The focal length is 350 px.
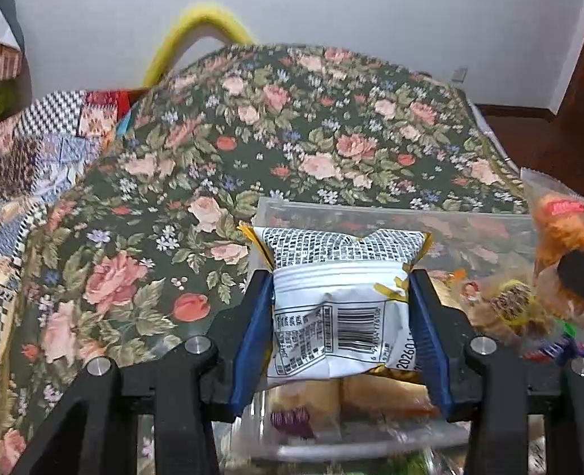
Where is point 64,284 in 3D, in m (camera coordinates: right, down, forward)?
(-0.214, 0.050, 0.272)

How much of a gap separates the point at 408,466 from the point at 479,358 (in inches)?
6.40

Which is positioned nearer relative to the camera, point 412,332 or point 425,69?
point 412,332

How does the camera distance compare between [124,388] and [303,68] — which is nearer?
[124,388]

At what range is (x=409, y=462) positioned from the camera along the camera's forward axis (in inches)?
7.07

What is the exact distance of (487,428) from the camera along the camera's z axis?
1.99 inches

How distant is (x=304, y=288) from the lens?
10.7 centimetres

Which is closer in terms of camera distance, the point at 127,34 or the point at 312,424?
the point at 312,424

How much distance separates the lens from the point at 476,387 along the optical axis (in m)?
0.064

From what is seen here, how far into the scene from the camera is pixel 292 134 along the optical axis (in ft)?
1.608

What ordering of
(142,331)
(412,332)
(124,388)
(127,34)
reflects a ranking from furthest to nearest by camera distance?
(127,34) > (142,331) > (412,332) > (124,388)

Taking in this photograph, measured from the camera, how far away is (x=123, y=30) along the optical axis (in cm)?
113.0

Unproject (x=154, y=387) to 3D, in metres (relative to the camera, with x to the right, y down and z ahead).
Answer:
(-0.033, 0.035, 0.071)

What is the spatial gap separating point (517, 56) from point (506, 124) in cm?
42.2

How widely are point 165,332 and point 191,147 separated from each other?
0.261 m

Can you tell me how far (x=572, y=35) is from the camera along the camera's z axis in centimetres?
131.5

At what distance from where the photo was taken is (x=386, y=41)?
1.351 m

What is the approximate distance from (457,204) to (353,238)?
363 millimetres

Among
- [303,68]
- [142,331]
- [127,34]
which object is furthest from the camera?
[127,34]

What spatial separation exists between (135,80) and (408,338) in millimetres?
1579

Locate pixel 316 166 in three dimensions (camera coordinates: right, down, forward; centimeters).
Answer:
(3.2, -9.4, 45.5)

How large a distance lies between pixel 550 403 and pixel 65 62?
1725mm

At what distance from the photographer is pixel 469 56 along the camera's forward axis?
4.716 ft
